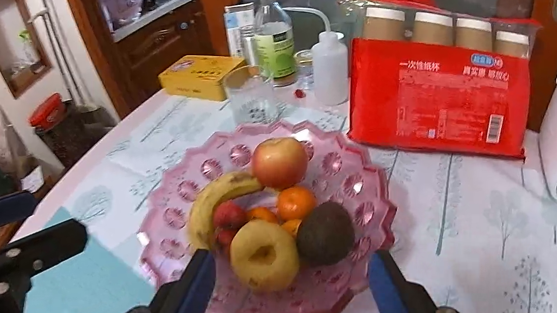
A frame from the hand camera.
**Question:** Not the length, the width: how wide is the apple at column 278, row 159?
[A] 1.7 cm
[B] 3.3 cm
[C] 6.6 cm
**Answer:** [C]

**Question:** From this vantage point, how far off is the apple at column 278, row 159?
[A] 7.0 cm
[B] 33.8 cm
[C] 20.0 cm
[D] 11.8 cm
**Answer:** [B]

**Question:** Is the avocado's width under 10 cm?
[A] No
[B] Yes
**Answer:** [B]

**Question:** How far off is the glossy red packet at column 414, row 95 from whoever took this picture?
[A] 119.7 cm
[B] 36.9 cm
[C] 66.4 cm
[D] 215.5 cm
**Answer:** [B]

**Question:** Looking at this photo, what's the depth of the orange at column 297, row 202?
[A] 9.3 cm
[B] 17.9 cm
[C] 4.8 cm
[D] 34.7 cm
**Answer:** [D]

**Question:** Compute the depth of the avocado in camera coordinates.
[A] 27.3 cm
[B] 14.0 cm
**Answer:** [A]

